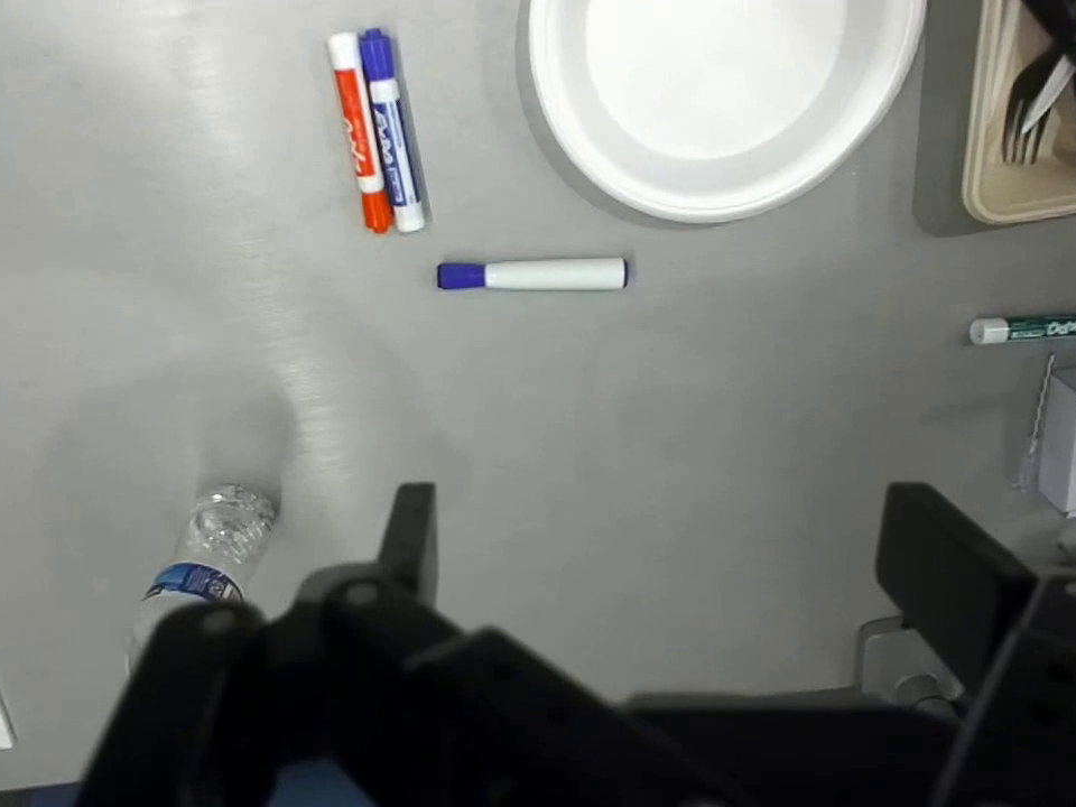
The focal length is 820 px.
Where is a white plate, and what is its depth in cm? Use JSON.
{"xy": [727, 67], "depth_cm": 50.0}
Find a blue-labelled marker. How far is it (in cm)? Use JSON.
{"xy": [393, 139], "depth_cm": 50.1}
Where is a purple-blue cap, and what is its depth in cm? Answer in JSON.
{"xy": [463, 277], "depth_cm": 54.7}
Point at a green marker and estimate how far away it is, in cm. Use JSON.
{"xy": [1058, 328], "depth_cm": 58.2}
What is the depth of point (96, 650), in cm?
73.4
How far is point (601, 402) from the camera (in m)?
0.62
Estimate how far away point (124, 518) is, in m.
0.66
